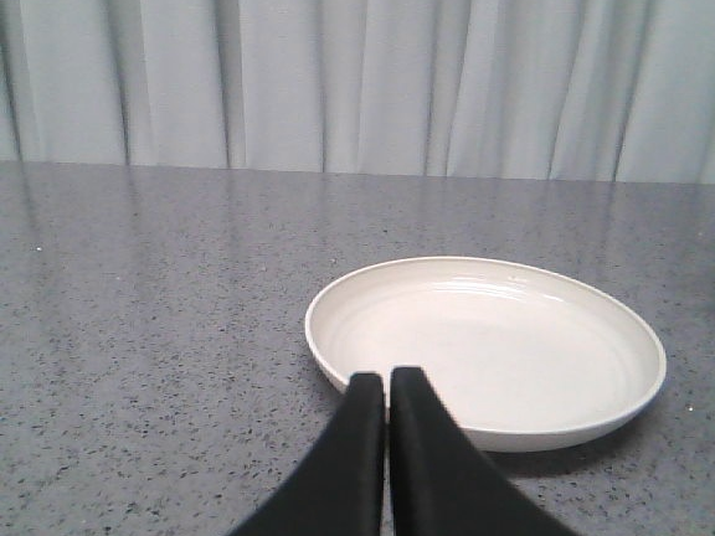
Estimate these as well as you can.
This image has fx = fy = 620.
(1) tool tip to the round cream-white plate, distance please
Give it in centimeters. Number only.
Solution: 26.0
